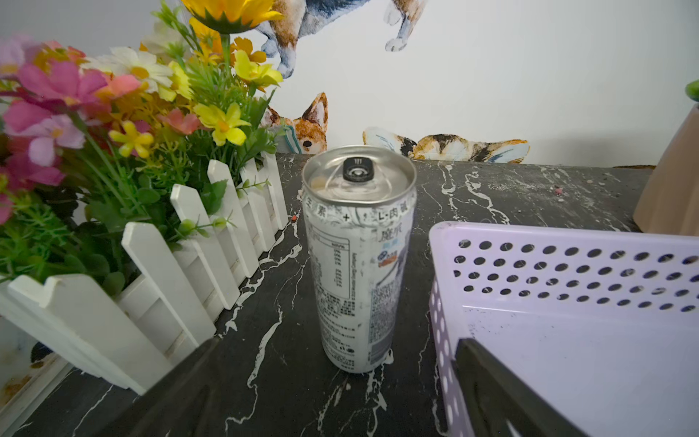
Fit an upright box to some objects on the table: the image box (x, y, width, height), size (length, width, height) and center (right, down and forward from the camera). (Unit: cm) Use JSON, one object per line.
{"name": "white beverage can", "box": [302, 146, 114, 227], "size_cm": [5.4, 5.1, 14.4], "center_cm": [0.6, 3.7, 16.0]}

